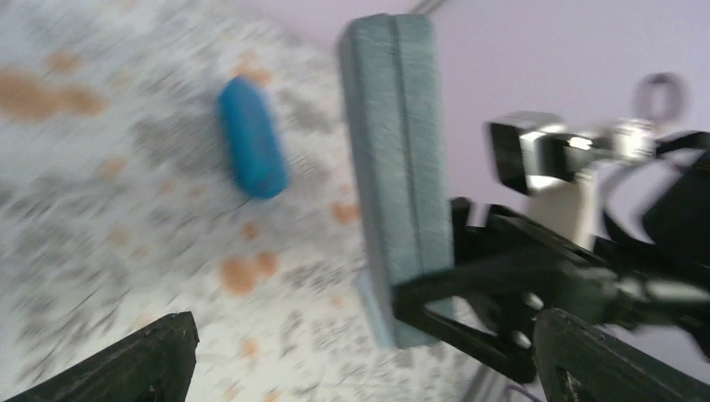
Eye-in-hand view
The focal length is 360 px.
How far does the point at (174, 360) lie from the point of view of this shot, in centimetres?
The point at (174, 360) sits about 8.6 centimetres away.
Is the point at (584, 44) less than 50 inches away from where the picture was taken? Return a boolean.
True
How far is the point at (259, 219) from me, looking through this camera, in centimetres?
40.4 centimetres or so.
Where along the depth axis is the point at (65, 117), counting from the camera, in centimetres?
Around 29.1 centimetres.
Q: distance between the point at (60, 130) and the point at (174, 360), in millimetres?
Around 290 millimetres.
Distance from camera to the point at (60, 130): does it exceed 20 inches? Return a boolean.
False
